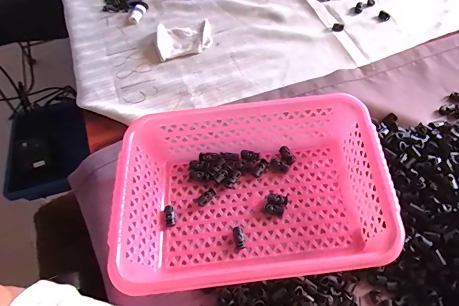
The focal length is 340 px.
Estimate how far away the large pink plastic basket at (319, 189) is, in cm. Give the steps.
Endpoints: (107, 232), (397, 196)
Actual span ≈ 36.2 cm
Apparent span = √((397 - 107)² + (232 - 196)²) = 292 px
Depth = focal length · actual span / apparent span = 340 · 36.2 / 292 = 42.2 cm
